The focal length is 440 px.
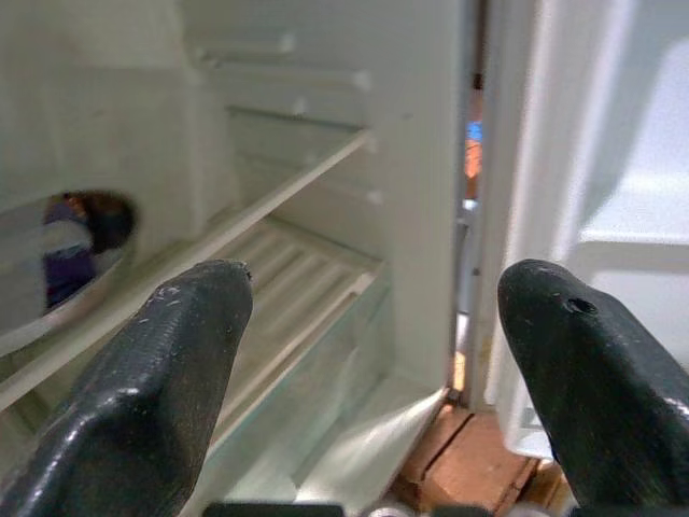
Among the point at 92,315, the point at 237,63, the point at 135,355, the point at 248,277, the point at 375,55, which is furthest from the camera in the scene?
the point at 237,63

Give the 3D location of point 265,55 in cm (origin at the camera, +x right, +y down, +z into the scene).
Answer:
(-8.5, -21.3, 44.6)

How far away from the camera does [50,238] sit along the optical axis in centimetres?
29.4

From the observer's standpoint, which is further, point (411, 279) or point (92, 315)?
point (411, 279)

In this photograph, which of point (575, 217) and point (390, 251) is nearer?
point (575, 217)

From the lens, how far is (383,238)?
0.525 metres

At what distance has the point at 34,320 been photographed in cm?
24.0

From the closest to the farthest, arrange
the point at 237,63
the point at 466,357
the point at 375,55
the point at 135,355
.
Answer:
the point at 135,355, the point at 375,55, the point at 237,63, the point at 466,357

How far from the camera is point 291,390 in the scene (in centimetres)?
46.2

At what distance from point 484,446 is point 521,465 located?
59 mm

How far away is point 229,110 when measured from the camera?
530 millimetres

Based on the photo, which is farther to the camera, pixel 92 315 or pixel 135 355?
pixel 92 315

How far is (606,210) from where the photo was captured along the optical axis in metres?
0.335

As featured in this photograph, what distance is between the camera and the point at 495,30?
31.0 cm

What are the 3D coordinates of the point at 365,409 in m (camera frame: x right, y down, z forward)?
(0.028, 0.226, 0.646)

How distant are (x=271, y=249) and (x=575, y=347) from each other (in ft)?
1.676

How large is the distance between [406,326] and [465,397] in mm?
153

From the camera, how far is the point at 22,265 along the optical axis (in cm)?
27.1

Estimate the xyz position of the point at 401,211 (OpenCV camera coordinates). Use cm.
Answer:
(6.1, -5.3, 48.2)

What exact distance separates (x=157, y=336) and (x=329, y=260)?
475 mm

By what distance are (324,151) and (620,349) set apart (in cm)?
44.7

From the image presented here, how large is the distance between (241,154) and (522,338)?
54.1cm

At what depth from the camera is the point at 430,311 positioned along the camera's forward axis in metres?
0.568
